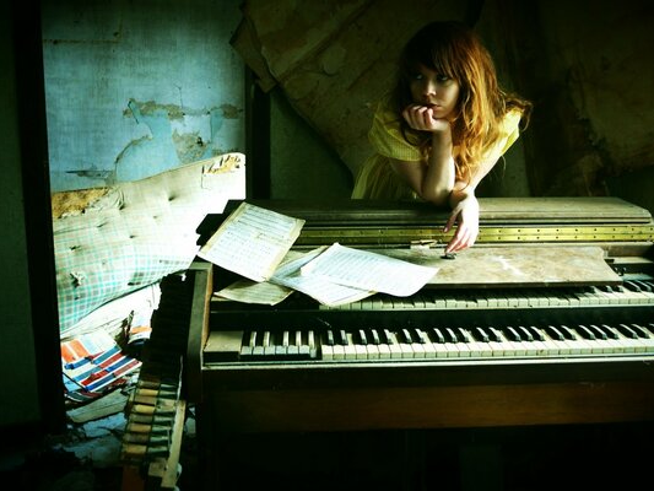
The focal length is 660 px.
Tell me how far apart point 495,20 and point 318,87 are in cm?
104

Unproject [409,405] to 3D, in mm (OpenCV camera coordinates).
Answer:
(277, 540, 2207)

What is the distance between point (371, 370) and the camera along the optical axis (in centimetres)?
195

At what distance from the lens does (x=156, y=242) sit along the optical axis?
4728 millimetres

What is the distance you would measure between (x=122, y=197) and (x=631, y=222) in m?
3.54

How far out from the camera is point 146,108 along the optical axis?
196 inches

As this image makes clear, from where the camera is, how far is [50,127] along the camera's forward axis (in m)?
4.89

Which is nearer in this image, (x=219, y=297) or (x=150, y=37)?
(x=219, y=297)

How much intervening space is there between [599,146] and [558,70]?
0.47 m

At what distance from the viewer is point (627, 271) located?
241cm

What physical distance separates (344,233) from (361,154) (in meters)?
1.45

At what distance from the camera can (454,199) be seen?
96.0 inches

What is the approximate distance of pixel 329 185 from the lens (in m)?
3.93

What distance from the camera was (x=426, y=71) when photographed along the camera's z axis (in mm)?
2337

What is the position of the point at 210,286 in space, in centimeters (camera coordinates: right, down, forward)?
(-38, 13, 214)

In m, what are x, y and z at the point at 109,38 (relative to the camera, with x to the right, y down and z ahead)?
(-1.58, -1.51, 4.83)

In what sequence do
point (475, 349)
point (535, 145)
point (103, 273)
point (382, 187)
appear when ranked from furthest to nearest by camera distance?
point (103, 273), point (535, 145), point (382, 187), point (475, 349)

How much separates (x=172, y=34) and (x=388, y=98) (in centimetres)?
285

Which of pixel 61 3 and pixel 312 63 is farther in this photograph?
pixel 61 3

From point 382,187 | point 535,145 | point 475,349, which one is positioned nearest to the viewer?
point 475,349

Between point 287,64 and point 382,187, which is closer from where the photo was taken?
point 382,187

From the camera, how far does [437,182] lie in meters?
2.44

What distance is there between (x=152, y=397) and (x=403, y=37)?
2.67 metres
